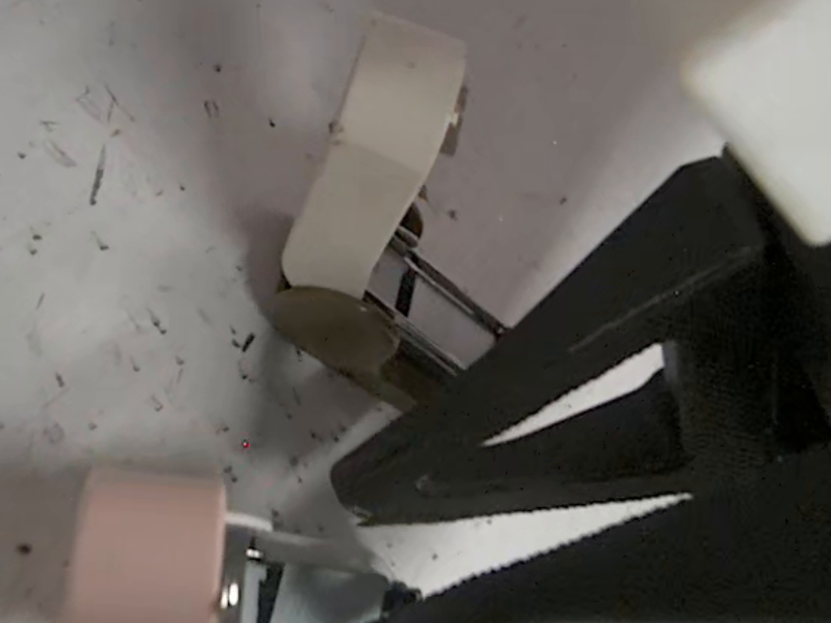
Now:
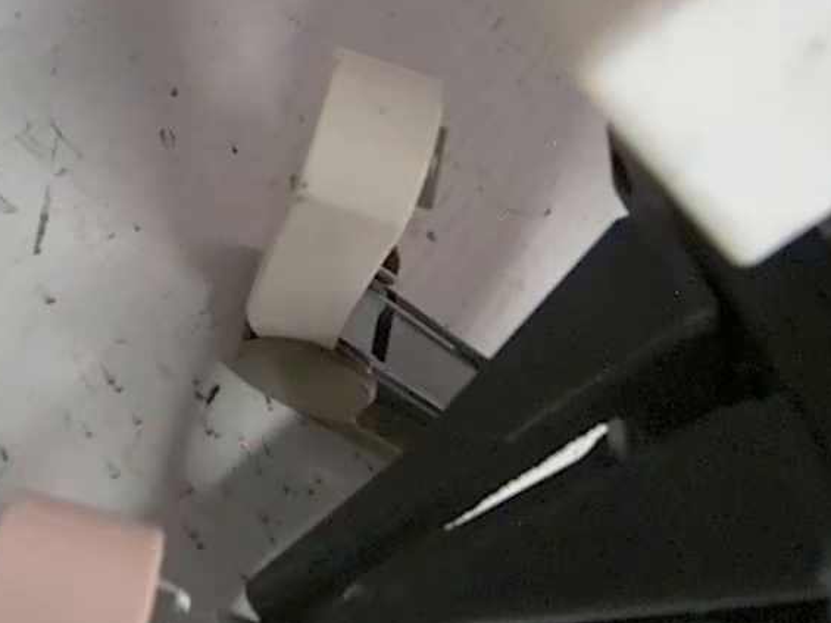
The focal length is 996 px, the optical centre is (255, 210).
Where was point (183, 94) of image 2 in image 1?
[225, 70]
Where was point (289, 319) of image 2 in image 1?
[319, 270]
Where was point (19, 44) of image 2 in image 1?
[80, 17]
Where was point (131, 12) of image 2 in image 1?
out of view
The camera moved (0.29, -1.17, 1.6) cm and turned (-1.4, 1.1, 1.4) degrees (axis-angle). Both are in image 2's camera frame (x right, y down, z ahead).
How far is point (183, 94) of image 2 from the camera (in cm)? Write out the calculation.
In image 1: (225, 70)
Lens distortion: small, but non-square pixels can throw off triangulation
Depth by eye ≈ 19.4 cm
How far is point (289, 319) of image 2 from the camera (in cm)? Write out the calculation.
In image 1: (319, 270)
Lens distortion: small
Corrected for the turn = (319, 270) rotated by (1.4, -1.1, -1.4) degrees = (301, 244)
Shift in y = 244 − 319 = -75 px
Pixels from centre = 244 − 210 = 34 px
Depth = (focal length × move down − pixels from centre × move ahead) / shift = (996 × (-1.17) − 34 × 1.6) / (-75) = (-1165.32 − 54.4) / (-75) = -1219.72 / (-75) = 16.3 cm
